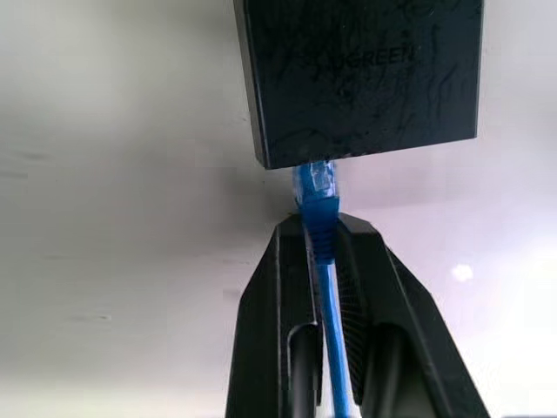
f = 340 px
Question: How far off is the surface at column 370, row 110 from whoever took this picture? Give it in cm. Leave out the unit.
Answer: 6.8

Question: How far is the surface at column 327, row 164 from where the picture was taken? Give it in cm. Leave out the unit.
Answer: 8.2

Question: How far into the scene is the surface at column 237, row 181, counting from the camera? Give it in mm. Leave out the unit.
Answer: 97

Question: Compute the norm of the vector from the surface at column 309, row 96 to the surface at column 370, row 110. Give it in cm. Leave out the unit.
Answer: 1.3

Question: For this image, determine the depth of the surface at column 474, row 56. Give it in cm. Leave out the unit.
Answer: 6.7

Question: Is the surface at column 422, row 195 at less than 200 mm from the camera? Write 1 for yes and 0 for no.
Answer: 1

